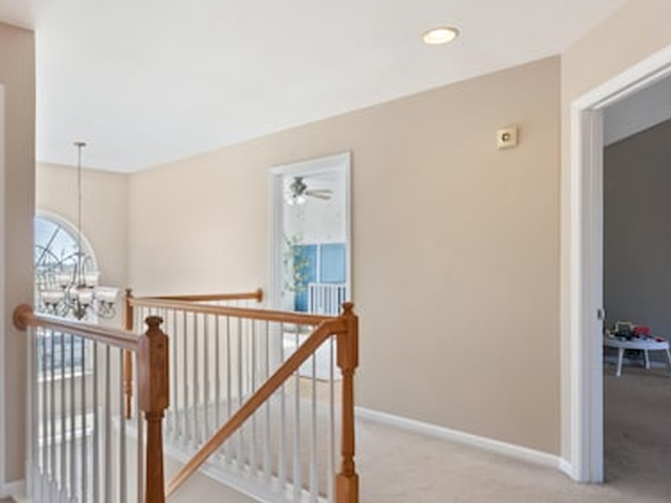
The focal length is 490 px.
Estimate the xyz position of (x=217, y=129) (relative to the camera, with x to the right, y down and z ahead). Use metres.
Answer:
(-1.10, -1.11, 4.45)

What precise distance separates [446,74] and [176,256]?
11.6ft

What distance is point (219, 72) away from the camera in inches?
124

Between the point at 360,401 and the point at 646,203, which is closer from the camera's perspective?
the point at 360,401

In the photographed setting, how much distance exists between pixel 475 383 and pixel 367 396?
34.4 inches

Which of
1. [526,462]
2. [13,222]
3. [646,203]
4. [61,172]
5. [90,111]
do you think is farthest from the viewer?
[646,203]

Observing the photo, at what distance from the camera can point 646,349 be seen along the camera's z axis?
602cm

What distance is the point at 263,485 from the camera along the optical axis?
2.62 meters

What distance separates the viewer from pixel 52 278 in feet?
18.7

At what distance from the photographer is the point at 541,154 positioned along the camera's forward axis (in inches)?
125

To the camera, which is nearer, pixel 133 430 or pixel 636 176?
pixel 133 430

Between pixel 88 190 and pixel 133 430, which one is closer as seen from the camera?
pixel 133 430

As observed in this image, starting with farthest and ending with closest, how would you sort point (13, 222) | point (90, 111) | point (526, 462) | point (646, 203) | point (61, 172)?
point (646, 203), point (61, 172), point (90, 111), point (526, 462), point (13, 222)

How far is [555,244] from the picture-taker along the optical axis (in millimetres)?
3122

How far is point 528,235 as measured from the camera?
3214 millimetres

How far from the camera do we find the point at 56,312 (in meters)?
4.38

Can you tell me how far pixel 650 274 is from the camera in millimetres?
6635

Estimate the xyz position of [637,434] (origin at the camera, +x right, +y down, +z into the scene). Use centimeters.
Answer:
(209, 130, 378)

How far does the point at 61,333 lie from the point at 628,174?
6877 mm

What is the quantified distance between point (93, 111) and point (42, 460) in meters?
2.73

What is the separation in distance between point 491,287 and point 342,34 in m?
1.80

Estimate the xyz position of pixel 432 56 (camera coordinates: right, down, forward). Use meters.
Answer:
(0.54, -1.15, 3.11)

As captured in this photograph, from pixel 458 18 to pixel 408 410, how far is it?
2.54 m
